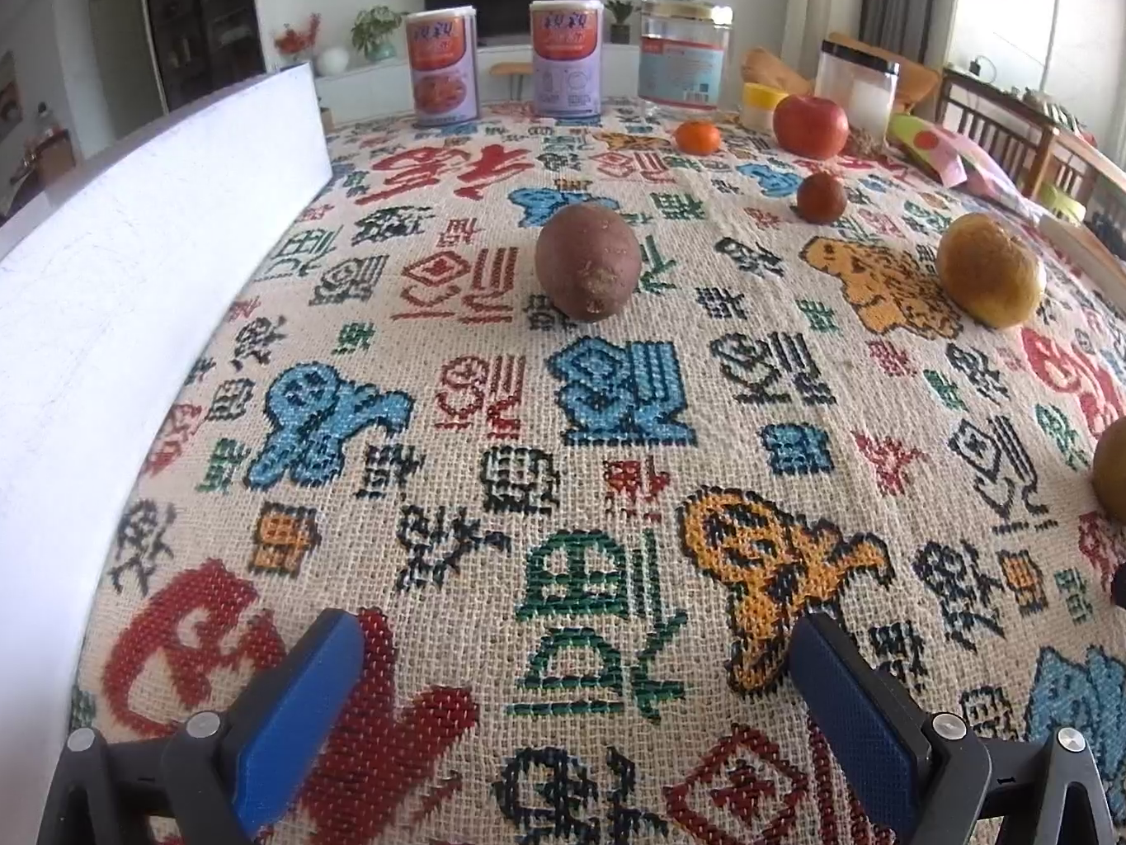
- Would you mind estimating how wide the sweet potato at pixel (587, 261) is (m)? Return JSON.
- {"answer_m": 0.038}
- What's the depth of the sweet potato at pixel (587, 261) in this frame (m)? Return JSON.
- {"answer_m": 0.158}
